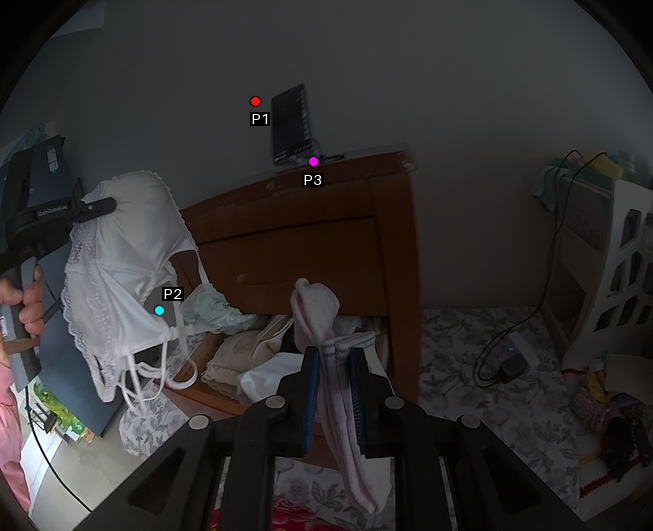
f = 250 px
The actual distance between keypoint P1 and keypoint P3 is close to 441 mm.
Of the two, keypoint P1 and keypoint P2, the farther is keypoint P2.
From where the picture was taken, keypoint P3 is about 358 mm away.
